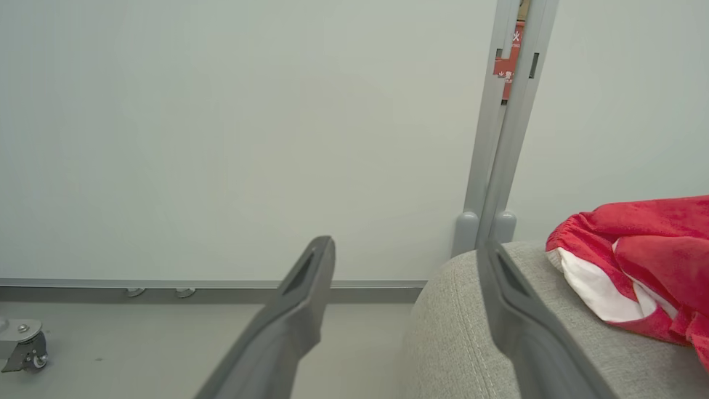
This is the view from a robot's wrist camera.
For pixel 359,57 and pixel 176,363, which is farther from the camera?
Pixel 176,363

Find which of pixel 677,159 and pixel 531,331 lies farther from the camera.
Pixel 677,159

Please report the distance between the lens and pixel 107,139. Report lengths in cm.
Approx. 60.2 cm

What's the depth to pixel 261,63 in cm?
Approx. 54.4 cm

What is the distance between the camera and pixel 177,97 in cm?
Approx. 56.8 cm

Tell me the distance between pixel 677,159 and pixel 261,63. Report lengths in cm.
Approx. 69.5 cm

